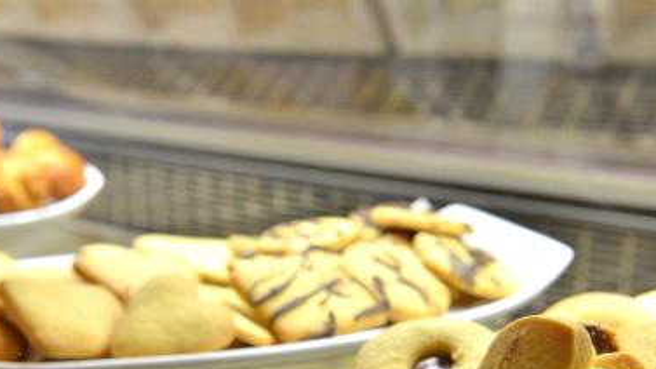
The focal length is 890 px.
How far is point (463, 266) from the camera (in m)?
0.67
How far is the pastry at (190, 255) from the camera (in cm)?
74.7
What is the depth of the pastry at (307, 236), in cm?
73.8
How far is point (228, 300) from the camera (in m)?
0.66
